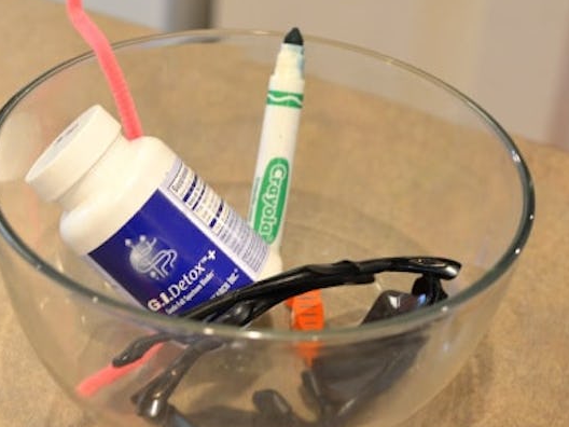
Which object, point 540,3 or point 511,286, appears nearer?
point 511,286

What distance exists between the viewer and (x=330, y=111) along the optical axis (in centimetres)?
66

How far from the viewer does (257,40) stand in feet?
1.96

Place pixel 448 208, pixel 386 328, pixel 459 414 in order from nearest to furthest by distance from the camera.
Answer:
pixel 386 328, pixel 459 414, pixel 448 208

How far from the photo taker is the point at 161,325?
372mm

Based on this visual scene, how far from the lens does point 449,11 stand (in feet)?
4.09

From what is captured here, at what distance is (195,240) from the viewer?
45cm

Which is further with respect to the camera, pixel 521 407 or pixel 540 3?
pixel 540 3

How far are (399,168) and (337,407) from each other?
245mm

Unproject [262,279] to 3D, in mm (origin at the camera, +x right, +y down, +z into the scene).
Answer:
(-10, 29, 466)

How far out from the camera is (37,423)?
463 mm

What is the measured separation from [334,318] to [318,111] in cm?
18

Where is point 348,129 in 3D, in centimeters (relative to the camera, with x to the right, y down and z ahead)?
(4, -5, 66)

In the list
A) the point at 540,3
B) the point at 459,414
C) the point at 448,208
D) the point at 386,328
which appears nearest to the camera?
the point at 386,328

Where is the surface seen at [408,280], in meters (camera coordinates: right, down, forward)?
(0.06, 0.03, 0.51)

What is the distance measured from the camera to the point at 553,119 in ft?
4.28

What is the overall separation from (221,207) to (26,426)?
5.1 inches

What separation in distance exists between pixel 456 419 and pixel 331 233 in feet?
0.48

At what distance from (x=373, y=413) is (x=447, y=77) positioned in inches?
36.0

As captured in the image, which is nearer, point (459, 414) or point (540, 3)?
point (459, 414)

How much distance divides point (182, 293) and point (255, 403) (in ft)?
0.22

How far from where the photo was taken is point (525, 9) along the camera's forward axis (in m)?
1.20

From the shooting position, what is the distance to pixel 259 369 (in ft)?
1.28
